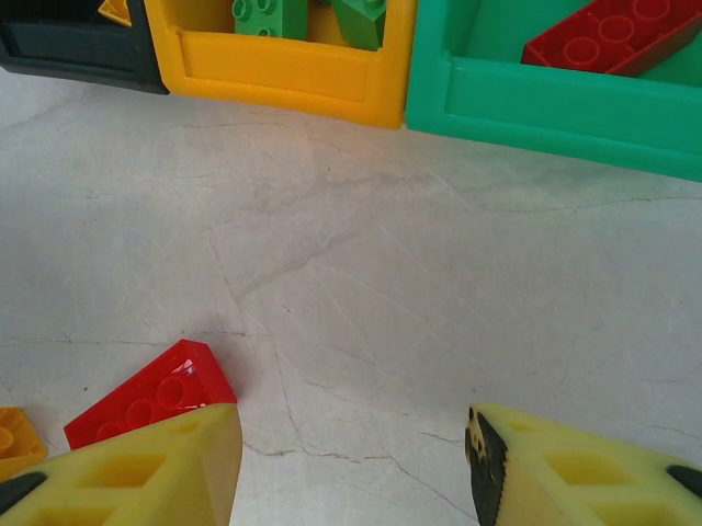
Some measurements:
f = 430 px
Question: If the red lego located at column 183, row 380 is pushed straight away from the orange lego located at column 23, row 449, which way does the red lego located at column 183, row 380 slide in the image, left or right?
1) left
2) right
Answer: 2

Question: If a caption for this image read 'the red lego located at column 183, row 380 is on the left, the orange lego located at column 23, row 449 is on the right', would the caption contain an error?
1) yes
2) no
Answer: 1

